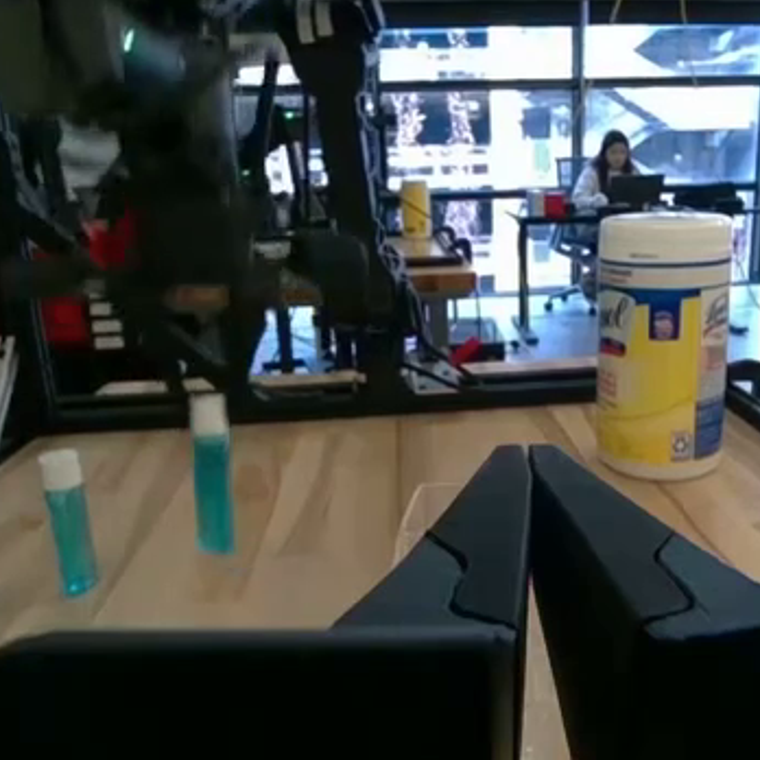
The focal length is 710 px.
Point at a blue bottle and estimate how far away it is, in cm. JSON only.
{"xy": [64, 485], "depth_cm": 43.6}
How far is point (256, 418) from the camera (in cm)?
74.6
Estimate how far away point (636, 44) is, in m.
4.523
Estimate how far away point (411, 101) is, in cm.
448.6
